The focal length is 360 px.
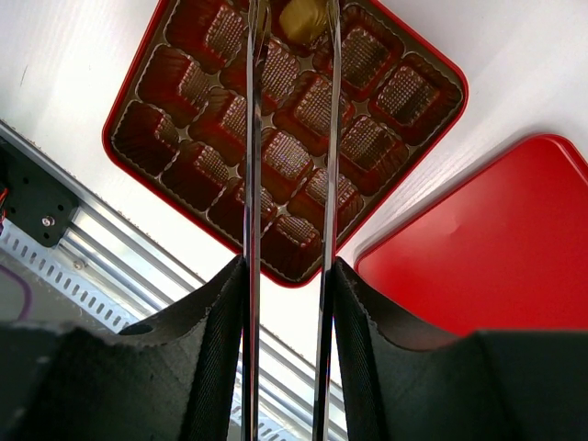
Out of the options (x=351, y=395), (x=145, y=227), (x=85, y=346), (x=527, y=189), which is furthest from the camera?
(x=145, y=227)

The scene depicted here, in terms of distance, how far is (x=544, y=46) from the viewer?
22.8 centimetres

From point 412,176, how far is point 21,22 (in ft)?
1.107

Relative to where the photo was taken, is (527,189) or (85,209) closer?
(527,189)

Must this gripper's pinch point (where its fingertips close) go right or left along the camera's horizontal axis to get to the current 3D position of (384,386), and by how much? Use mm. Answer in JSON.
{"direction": "right", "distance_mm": 18}

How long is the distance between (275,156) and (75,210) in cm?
22.2

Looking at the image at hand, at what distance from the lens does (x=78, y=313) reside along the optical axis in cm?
39.7

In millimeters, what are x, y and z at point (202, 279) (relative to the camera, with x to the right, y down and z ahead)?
(-90, 58, 350)

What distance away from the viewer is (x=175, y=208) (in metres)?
0.262

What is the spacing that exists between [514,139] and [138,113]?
0.265 meters

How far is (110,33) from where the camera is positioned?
0.279m

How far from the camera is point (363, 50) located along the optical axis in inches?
8.77

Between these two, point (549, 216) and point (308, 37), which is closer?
point (308, 37)

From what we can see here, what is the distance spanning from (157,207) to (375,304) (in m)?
0.279

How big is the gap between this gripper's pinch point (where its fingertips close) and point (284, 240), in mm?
132

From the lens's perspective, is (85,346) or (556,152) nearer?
(85,346)

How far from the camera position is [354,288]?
0.353ft

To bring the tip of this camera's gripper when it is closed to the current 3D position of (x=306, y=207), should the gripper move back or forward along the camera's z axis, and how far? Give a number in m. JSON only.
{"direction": "forward", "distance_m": 0.107}

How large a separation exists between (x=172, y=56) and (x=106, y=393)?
9.39 inches

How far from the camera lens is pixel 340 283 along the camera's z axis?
0.385 ft

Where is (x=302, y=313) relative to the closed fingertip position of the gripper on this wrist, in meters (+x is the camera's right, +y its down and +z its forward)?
(0.010, 0.071, 0.191)

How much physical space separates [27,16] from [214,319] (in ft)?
1.107

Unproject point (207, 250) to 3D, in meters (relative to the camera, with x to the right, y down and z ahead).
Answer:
(-0.082, 0.028, 0.337)

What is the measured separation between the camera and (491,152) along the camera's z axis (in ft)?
0.843

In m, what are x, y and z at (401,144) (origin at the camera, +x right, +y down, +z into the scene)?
(0.066, -0.047, 0.224)

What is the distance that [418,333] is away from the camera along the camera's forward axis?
0.074m

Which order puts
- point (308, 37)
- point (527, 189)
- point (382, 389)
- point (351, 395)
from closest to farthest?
point (382, 389), point (351, 395), point (308, 37), point (527, 189)
